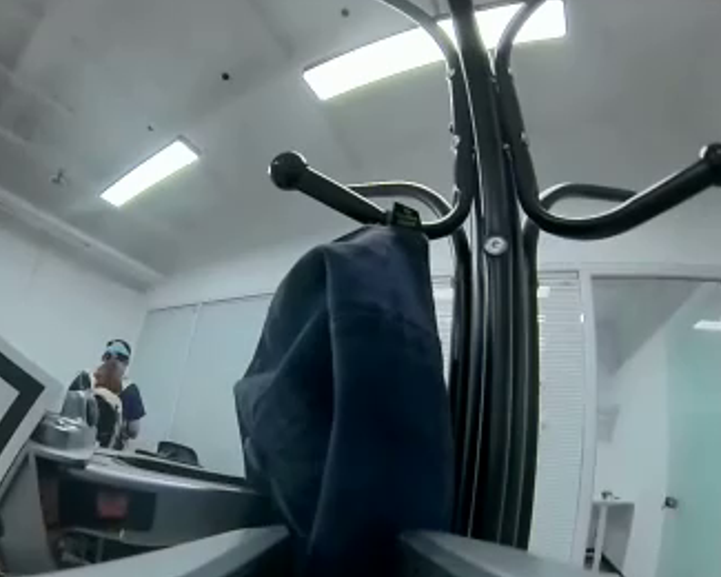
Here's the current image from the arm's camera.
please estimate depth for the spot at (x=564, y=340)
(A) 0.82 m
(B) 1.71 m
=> B
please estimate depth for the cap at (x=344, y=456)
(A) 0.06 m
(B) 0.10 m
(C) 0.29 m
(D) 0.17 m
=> B
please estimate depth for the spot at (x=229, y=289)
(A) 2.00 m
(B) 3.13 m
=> B
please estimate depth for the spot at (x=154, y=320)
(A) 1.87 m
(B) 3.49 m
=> B
